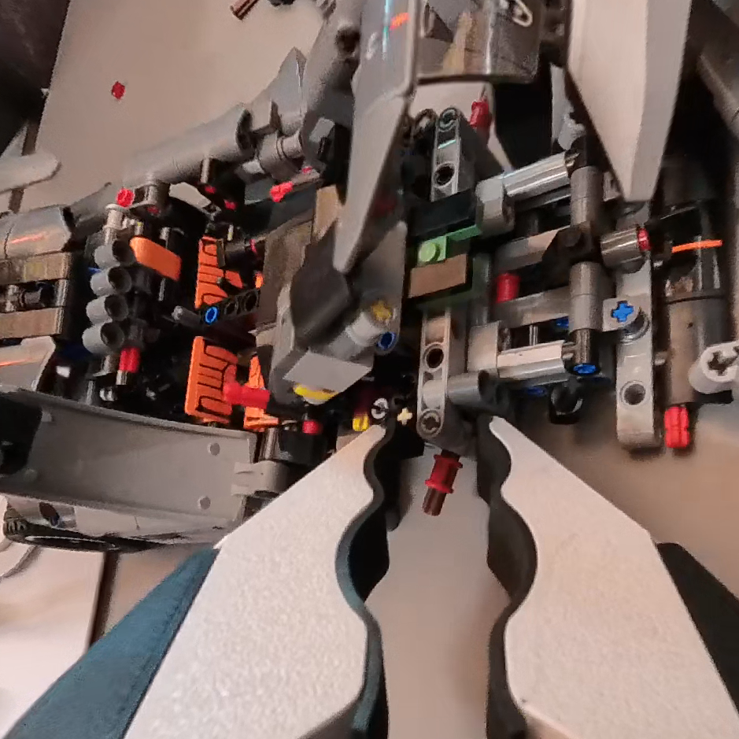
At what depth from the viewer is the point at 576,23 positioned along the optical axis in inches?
4.86

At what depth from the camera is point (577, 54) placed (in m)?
0.126

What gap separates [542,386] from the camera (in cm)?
14.3

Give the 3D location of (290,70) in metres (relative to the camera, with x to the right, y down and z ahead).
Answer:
(-0.020, -0.077, 0.194)

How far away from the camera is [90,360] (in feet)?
0.613

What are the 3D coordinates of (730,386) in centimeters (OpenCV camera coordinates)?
(7.1, 0.4, 11.8)

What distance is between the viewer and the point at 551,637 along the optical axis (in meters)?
0.072

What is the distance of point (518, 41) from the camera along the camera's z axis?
0.130 meters

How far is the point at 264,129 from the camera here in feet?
0.635

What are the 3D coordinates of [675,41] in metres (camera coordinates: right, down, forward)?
(0.054, -0.056, 0.118)

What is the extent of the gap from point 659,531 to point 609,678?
7.2 centimetres

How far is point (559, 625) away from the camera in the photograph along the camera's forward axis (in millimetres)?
73

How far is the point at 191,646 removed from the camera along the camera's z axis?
0.075 metres
